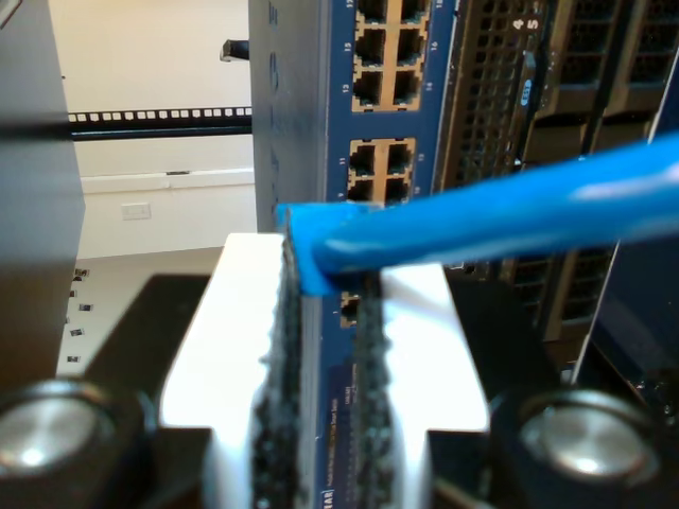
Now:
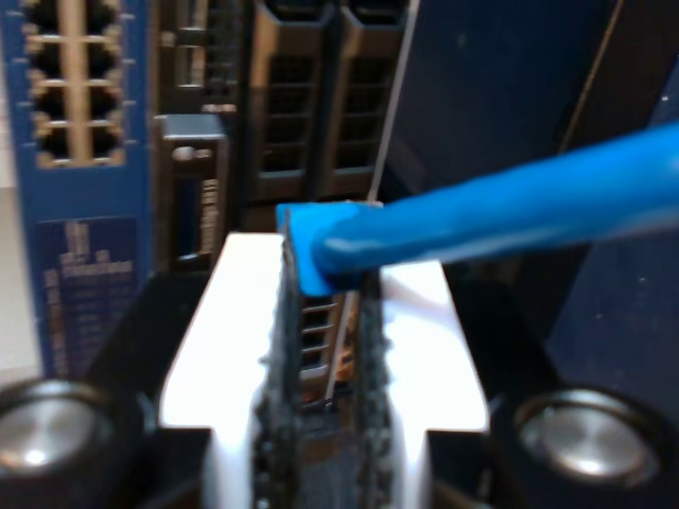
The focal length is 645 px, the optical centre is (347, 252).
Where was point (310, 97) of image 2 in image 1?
[548, 269]
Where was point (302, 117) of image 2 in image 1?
[540, 283]
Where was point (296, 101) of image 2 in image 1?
[537, 272]
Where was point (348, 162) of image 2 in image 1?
[572, 314]
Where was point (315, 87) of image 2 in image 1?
[552, 261]
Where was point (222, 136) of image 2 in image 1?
hidden
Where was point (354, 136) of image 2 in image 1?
[579, 294]
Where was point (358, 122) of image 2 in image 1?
[583, 284]
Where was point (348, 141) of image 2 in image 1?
[574, 298]
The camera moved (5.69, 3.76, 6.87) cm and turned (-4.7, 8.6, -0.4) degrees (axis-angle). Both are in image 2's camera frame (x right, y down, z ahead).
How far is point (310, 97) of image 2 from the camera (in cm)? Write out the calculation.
In image 1: (548, 269)
Lens distortion: small
With the camera's turn undone = (548, 269) rotated by (4.7, -8.6, 0.4) degrees = (446, 217)
Parallax in x = 446 - 310 = 136 px
Pixels from centre = 446 - 347 = 99 px
Depth = (focal length * move right - pixels from centre * move ahead) / parallax = (645 * 5.69 - 99 * 6.87) / 136 = (3670.05 - 680.13) / 136 = 2989.92 / 136 = 22.0 cm
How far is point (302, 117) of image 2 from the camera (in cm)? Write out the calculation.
In image 1: (540, 283)
Lens distortion: small
With the camera's turn undone = (540, 283) rotated by (4.7, -8.6, 0.4) degrees = (438, 231)
Parallax in x = 438 - 302 = 136 px
Pixels from centre = 438 - 347 = 91 px
Depth = (focal length * move right - pixels from centre * move ahead) / parallax = (645 * 5.69 - 91 * 6.87) / 136 = (3670.05 - 625.17) / 136 = 3044.88 / 136 = 22.4 cm
